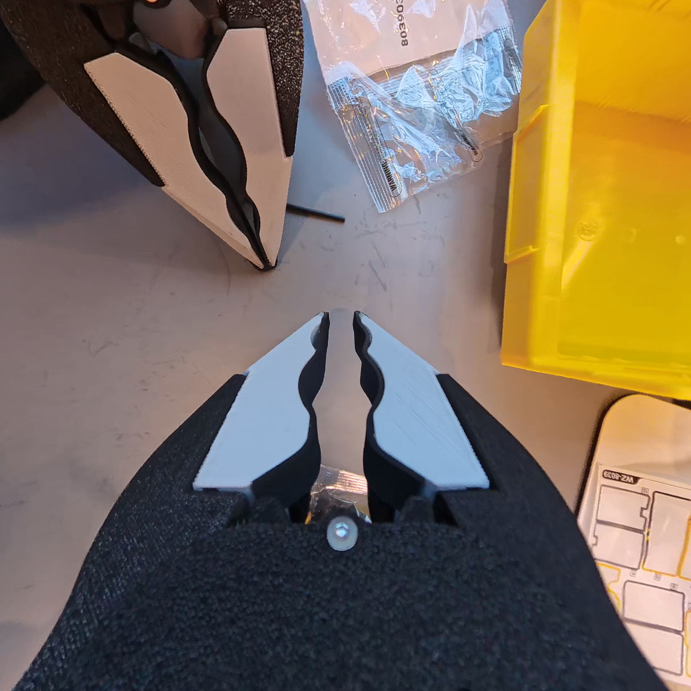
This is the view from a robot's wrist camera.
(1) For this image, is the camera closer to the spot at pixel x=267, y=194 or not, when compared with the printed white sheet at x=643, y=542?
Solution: yes
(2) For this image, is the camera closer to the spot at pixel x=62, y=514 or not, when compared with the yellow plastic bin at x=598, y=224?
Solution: yes
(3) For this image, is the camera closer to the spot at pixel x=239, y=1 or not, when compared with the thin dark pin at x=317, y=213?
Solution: yes
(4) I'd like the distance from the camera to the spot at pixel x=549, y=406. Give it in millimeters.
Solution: 207 mm
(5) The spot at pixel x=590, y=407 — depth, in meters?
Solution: 0.210 m
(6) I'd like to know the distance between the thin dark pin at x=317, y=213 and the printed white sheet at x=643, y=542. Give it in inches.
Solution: 12.5 in
